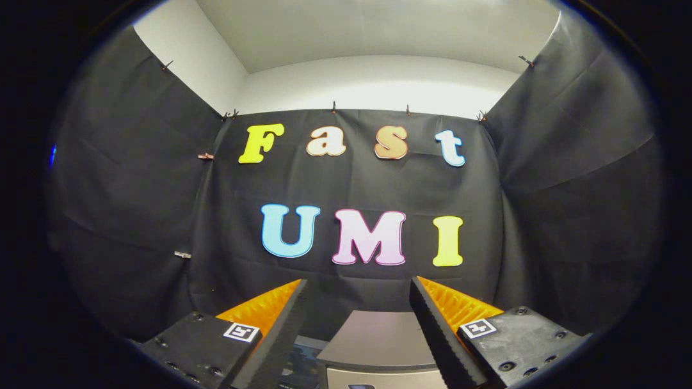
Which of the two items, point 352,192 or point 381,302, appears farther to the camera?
point 352,192

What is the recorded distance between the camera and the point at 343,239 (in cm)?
101.6

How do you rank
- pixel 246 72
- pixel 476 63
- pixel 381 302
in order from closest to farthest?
pixel 381 302
pixel 476 63
pixel 246 72

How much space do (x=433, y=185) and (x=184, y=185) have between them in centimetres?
148.0

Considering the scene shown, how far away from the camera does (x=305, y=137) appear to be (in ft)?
4.124

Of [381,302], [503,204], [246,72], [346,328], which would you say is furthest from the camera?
[246,72]

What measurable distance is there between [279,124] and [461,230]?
135.9cm

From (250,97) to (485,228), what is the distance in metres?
2.511

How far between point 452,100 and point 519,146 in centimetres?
97.7

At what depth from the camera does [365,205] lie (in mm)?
1078

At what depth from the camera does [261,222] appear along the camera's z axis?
1.061m

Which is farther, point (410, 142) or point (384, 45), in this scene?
point (384, 45)

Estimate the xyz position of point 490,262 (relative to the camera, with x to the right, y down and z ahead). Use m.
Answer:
(0.774, 0.429, 0.879)

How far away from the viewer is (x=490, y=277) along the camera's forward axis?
2.774 feet

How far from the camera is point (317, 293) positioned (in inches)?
36.11

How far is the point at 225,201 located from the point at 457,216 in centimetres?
133.1

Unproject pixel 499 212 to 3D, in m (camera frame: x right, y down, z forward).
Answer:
(0.881, 0.119, 0.970)

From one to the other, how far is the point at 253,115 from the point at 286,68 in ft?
4.230

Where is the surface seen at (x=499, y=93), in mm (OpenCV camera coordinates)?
(1632, -1258, 1541)

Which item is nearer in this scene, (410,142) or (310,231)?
(310,231)

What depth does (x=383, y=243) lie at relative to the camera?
3.293 feet

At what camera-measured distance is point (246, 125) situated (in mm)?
1318

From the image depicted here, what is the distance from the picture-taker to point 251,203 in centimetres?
110.1
